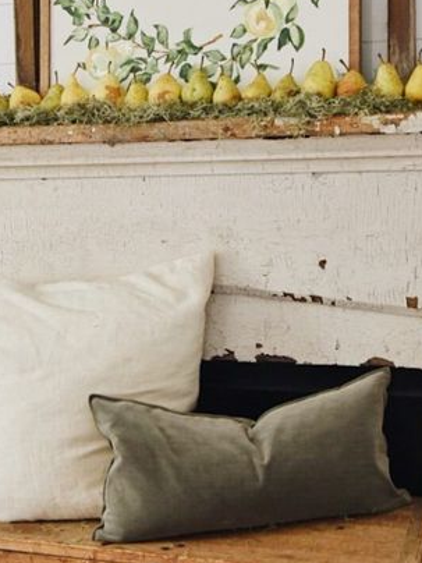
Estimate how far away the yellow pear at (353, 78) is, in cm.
186.1
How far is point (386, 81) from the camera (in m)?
1.834
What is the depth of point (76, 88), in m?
2.027
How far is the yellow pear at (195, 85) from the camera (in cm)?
196.4
